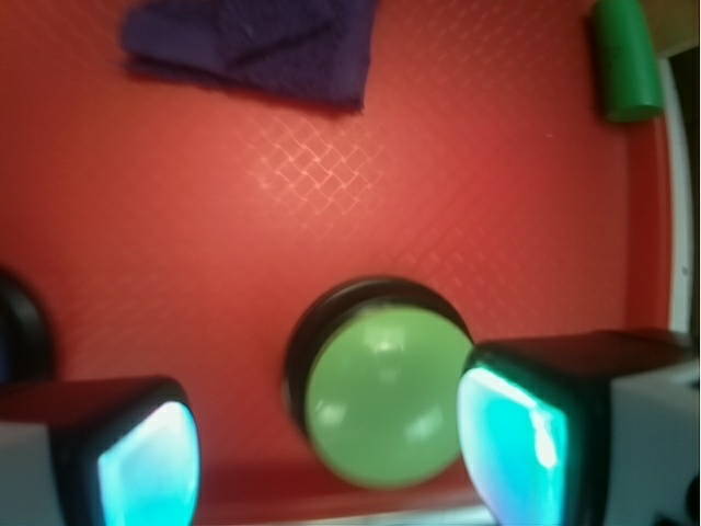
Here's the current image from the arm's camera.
**Question:** Point (487, 169) and the green button @ (383, 400): which is further from the camera?
**Answer:** point (487, 169)

**Question:** Quick check: how far is point (413, 198) from point (188, 25) (millimeters)? Digits only.
**Answer:** 120

**Question:** For this photo, is point (328, 489) or point (309, 374) closer to the camera?
**Answer:** point (309, 374)

**Question:** Need to know the nearer one: point (233, 77) or point (413, 198).
**Answer:** point (233, 77)

**Question:** Does point (188, 25) sit beyond the 230 millimetres mark from the camera? Return a boolean.
**Answer:** false

**Question:** How far away does point (278, 178) sit from the point where this was shot (millimeters)? Digits only.
**Answer:** 162

**Question:** Estimate how far the green button @ (383, 400) lies from point (278, 178) in the physical scene. Report lengths in millimeters. Digits only.
**Answer:** 104

